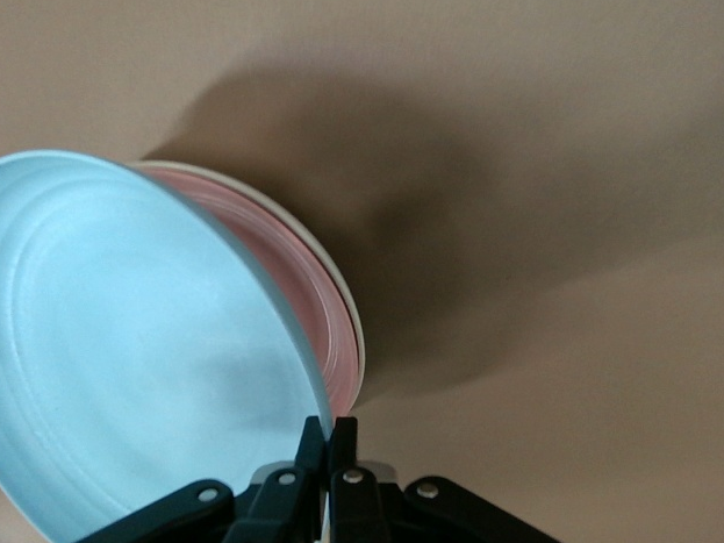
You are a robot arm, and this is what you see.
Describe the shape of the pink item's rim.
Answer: The visible part of its rim is curved, as if it were round.
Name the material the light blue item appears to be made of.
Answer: Plastic, by the look of it
Which of the spot at pixel x=259, y=509 and the light blue plate at pixel x=140, y=344 is at the greater distance from the camera?
Answer: the light blue plate at pixel x=140, y=344
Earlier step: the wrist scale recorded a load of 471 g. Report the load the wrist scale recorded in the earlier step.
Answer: The wrist scale recorded a load of 471 g.
Find the distance between the spot at pixel x=256, y=169 and the camera.
Answer: 9.2 inches
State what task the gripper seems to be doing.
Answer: Picking up or stacking plates
When you look at this picture and think about how far things are from the camera, which would you say is nearer, the spot at pixel x=201, y=308 or the spot at pixel x=65, y=347?
Answer: the spot at pixel x=201, y=308
So how far is the spot at pixel x=256, y=169 from the light blue plate at pixel x=140, y=344?
Answer: 4.0 inches
